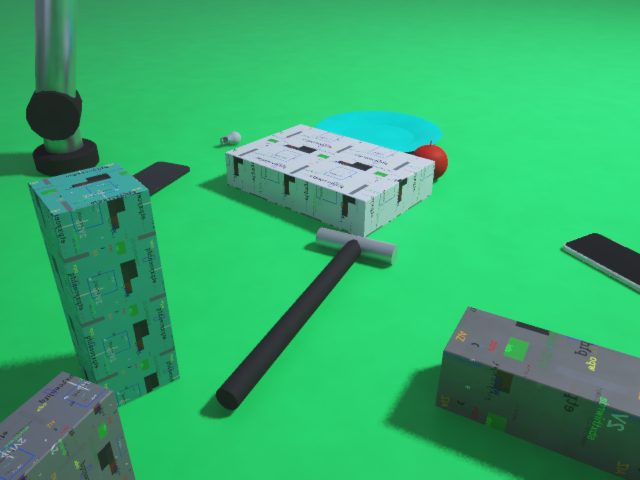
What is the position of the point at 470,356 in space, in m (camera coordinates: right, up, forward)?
(0.131, -0.101, 0.489)

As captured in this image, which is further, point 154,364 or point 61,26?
point 61,26

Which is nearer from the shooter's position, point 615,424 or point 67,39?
point 615,424

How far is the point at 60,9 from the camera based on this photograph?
2.915 feet

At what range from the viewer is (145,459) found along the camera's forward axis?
0.479m

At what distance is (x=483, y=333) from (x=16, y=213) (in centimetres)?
72.5

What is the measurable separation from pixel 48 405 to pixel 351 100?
1.190 m

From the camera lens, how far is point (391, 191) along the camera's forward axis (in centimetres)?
82.0

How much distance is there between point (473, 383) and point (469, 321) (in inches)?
2.40

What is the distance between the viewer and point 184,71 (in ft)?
5.422

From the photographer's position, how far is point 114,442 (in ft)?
1.106

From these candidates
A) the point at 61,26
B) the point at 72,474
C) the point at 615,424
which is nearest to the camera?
the point at 72,474

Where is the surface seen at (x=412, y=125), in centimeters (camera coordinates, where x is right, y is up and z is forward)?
(19.8, 24.4, 120.3)

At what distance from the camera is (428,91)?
4.819ft

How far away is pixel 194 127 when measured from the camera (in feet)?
4.005

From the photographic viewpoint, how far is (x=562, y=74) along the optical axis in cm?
162.5

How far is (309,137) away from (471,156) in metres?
0.320
